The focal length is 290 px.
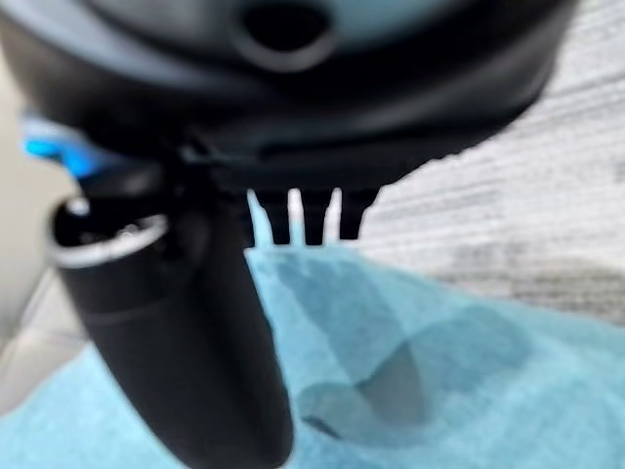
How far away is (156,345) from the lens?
0.068 metres

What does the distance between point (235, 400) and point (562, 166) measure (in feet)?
0.947

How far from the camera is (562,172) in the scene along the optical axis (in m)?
0.232

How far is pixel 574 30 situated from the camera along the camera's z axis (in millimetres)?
275

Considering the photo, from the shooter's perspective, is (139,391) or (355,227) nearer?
(139,391)

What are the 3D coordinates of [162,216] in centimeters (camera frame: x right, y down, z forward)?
(-3.2, -0.6, 6.4)

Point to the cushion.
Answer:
[469, 392]

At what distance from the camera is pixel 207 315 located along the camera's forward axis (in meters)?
0.070

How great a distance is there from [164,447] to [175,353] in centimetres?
4.2

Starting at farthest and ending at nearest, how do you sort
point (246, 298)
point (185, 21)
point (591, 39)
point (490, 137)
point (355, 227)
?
point (591, 39)
point (355, 227)
point (246, 298)
point (490, 137)
point (185, 21)

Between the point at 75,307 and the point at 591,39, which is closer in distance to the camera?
the point at 75,307

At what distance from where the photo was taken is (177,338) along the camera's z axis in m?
0.069

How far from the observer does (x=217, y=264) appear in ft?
0.229

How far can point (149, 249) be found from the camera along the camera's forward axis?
0.061 metres

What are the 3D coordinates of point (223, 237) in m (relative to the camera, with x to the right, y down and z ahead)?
(-0.021, -0.002, 0.071)

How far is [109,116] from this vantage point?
0.050m

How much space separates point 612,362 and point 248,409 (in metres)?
0.207

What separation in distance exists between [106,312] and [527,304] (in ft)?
0.813
